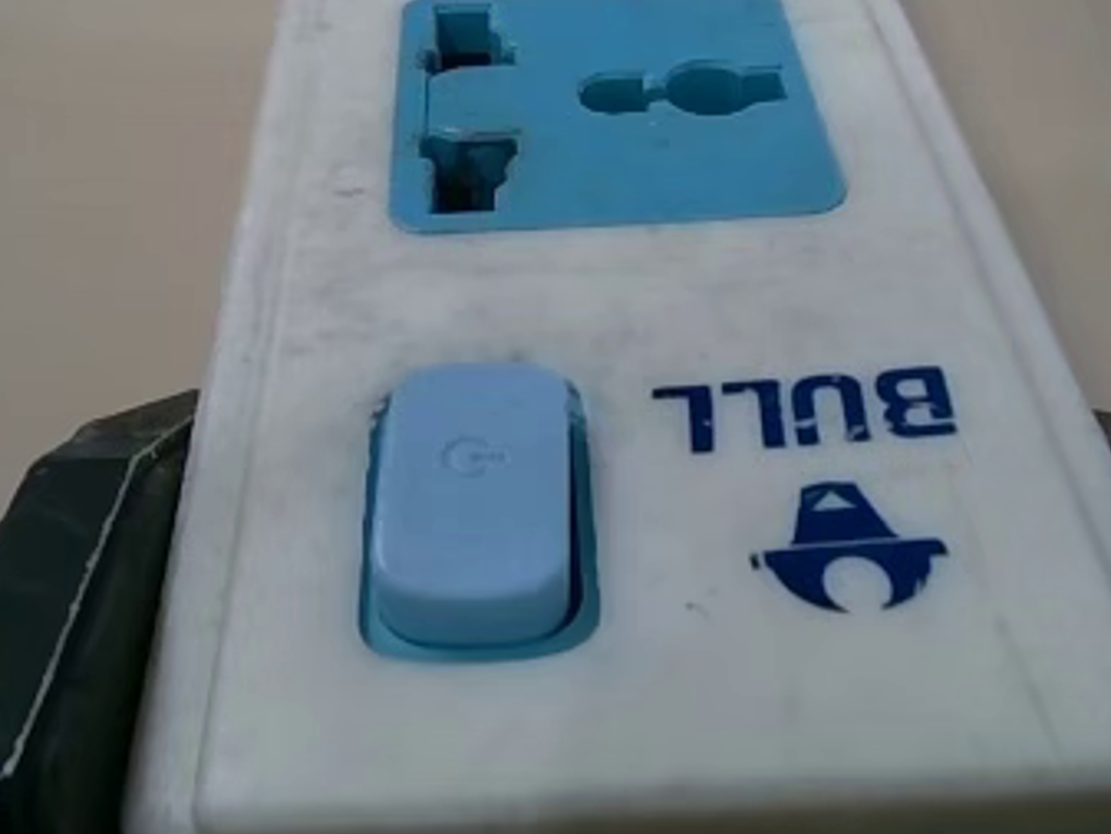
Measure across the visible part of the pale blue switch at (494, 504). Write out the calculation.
Real span: about 1.0 cm
Edges: (374, 504), (571, 504)
Apparent span = 571 - 374 = 197 px
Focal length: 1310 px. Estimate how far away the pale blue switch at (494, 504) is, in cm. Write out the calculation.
Depth = focal length * real span / apparent span = 1310 * 1.0 / 197 = 6.6 cm
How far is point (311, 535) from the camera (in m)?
0.070
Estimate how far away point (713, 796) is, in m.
0.061
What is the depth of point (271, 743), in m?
0.062
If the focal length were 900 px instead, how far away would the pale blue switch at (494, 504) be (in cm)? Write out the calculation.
Depth = focal length * real span / apparent span = 900 * 1.0 / 197 = 4.6 cm
